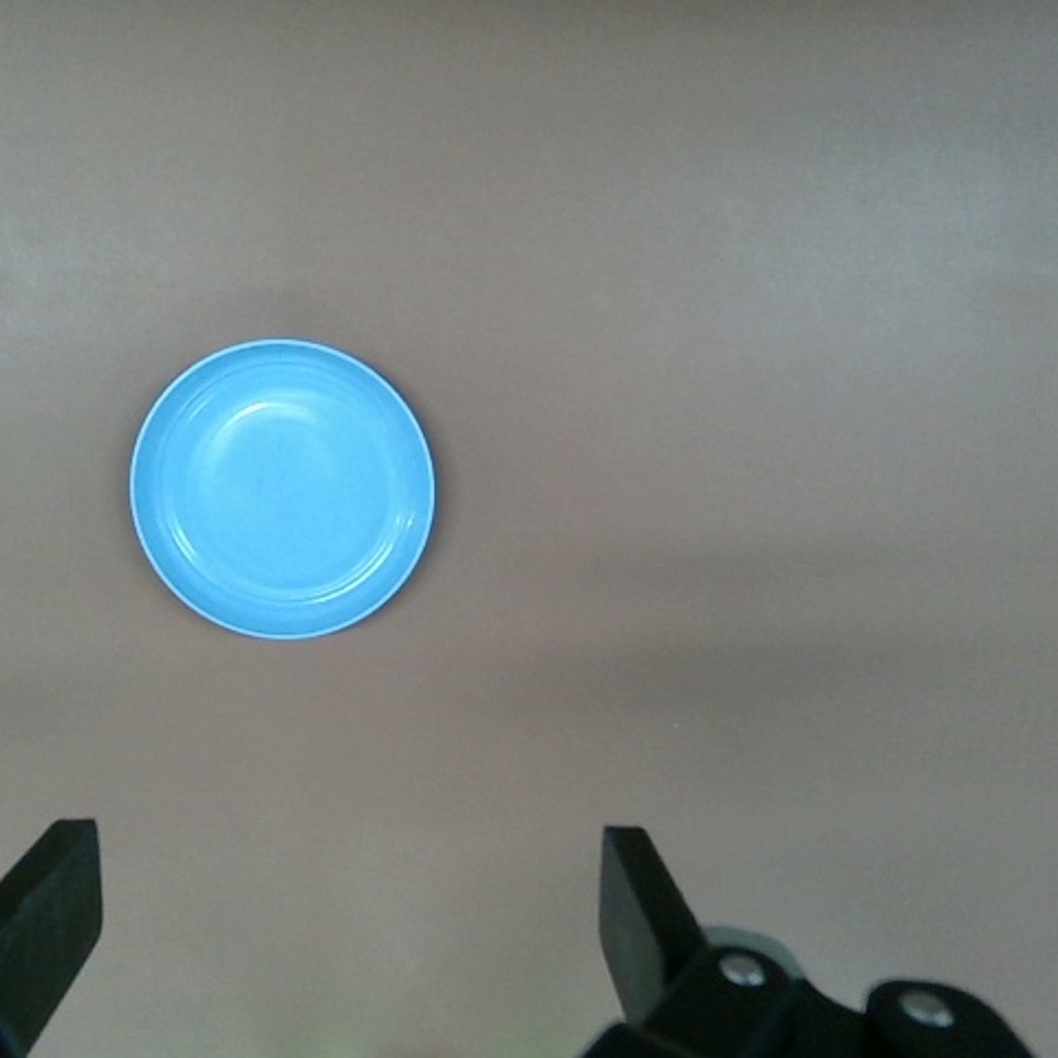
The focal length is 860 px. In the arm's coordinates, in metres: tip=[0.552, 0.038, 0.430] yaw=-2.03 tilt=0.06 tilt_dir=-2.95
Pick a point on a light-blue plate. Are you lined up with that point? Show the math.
Light-blue plate: pixel (281, 463)
Spot straight below the gripper: (371, 520)
Gap right in the image: about -0.061 m
Gap up in the image: about 0.039 m
Image right, in the arm's axes = (cos(yaw), sin(yaw)) = (cos(-2.03), sin(-2.03)) = (-0.443, -0.896)
Image up, in the arm's axes = (-sin(yaw), cos(yaw)) = (0.896, -0.443)
Move = gap right * image right + gap up * image up = -0.061 * (-0.443, -0.896) + 0.039 * (0.896, -0.443) = (0.062, 0.037) m
New position = tip + move = (0.552, 0.038) + (0.062, 0.037) = (0.614, 0.075) m
Distance to move = sqrt(0.062^2 + 0.037^2) = 0.072 m
Lined up (within 0.02 m)? 0.072 >= 0.02, so no
